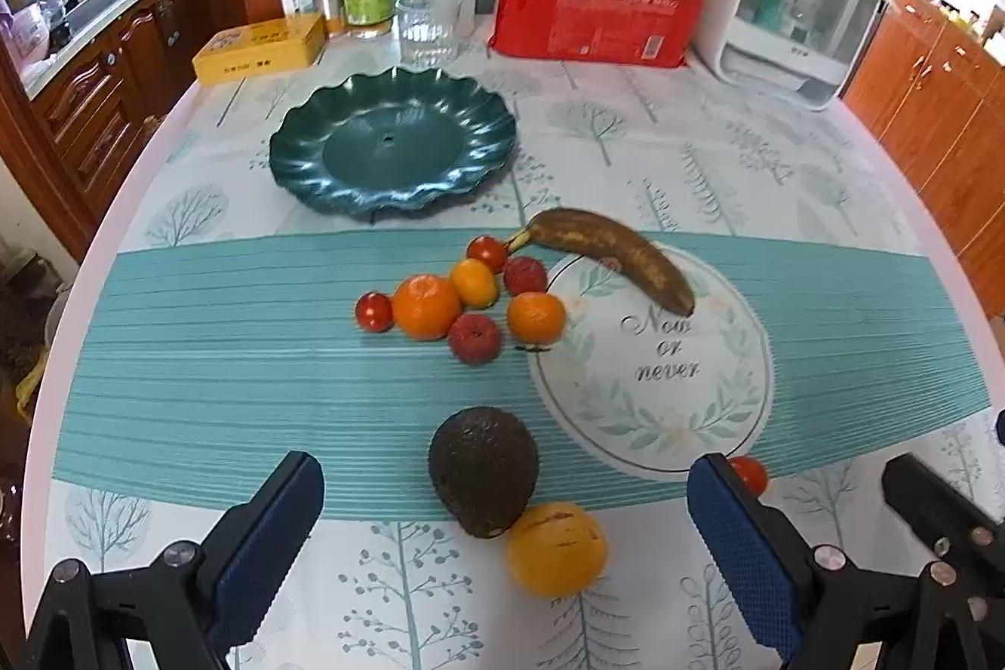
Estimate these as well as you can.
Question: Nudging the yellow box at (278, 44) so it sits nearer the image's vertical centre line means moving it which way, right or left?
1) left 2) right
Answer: 2) right

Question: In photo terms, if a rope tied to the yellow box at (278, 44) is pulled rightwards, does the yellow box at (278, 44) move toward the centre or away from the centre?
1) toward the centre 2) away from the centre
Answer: 1) toward the centre

